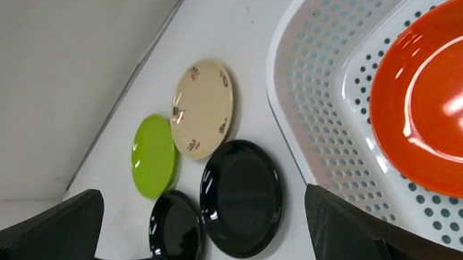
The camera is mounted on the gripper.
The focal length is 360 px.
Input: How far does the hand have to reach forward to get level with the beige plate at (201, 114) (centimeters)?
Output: 31 cm
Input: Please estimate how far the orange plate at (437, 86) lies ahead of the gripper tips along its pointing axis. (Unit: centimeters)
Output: 14 cm
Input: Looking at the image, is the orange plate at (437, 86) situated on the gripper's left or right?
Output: right
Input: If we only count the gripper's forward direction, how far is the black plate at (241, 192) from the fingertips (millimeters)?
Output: 170 mm
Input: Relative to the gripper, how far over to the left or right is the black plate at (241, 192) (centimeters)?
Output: right 4 cm
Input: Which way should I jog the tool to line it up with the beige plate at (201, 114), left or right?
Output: left
